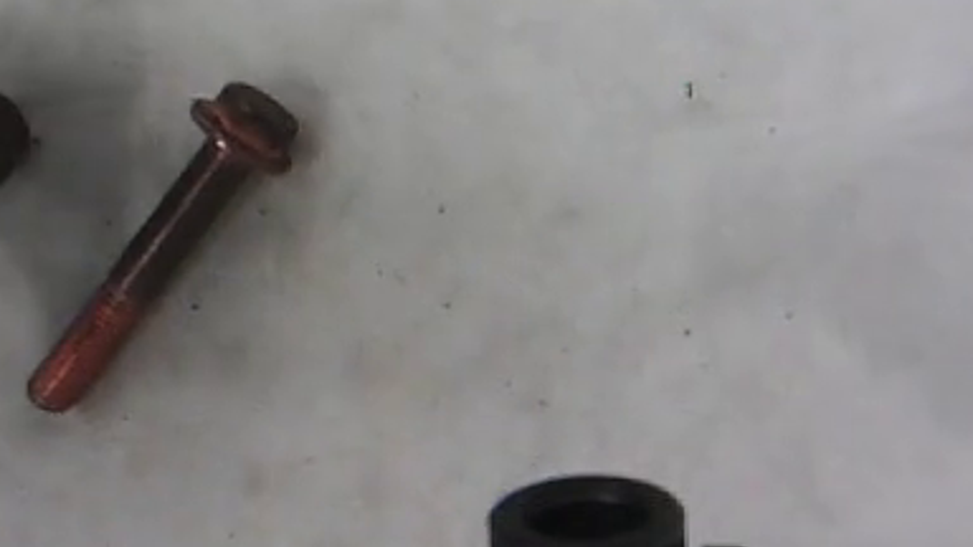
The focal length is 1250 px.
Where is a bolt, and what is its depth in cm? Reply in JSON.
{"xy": [249, 127], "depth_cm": 21.2}
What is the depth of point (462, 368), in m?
0.209
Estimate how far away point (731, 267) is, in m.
0.200
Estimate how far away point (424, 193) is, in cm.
21.0
